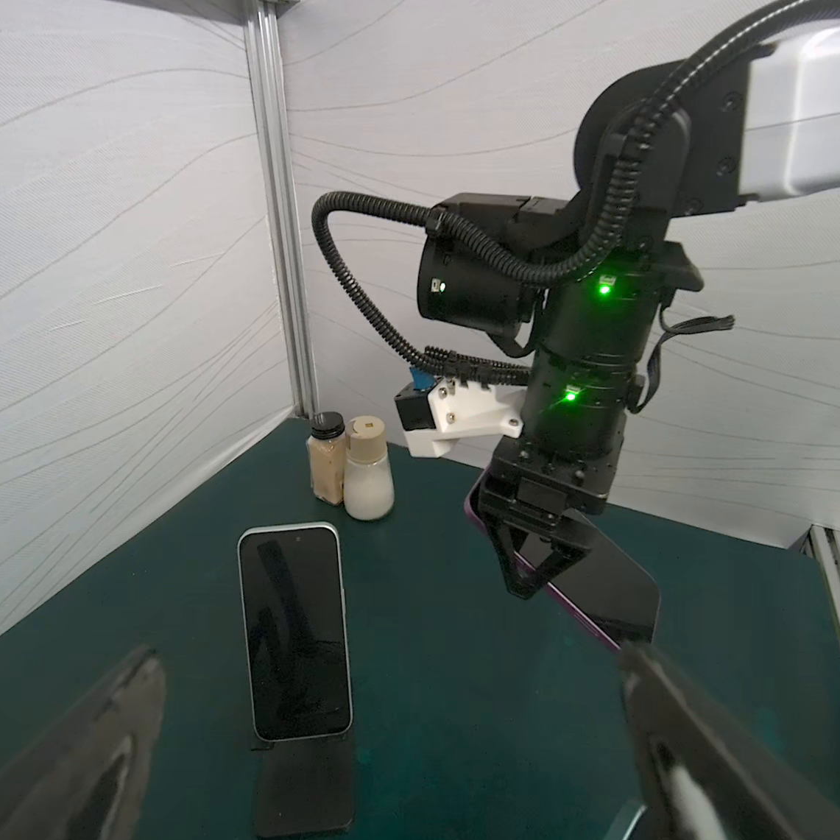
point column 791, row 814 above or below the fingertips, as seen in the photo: below
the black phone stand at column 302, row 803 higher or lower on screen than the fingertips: lower
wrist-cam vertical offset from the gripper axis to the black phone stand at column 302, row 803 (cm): 32.0 down
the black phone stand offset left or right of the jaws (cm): 6.0 left
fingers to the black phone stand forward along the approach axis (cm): 13.5
